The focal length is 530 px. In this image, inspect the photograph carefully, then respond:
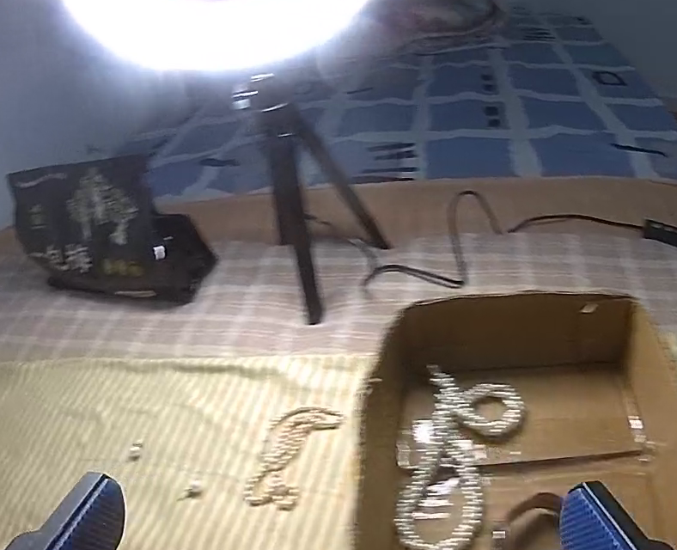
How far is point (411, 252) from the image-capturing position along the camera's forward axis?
490 millimetres

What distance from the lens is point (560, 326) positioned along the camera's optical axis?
0.326m

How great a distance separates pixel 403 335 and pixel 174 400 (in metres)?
0.188

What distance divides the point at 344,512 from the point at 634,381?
20.4 cm

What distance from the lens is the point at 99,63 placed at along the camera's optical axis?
91.0 centimetres

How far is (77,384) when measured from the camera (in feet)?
1.401

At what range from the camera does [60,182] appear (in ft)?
1.583

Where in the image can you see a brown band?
(532, 542)

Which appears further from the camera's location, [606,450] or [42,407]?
[42,407]

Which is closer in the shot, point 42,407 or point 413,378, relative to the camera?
point 413,378

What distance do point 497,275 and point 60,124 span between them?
0.790 metres

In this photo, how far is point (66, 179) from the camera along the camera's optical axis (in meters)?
0.477

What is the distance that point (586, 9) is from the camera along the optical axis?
1324 mm

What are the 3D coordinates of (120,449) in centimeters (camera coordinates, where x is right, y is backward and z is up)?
(-16.7, -36.4, -13.0)

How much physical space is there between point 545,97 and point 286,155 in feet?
1.874

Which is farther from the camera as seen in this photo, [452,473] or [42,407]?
[42,407]

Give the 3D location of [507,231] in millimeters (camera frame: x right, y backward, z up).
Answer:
(160, -486, 43)

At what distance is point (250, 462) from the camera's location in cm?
33.8
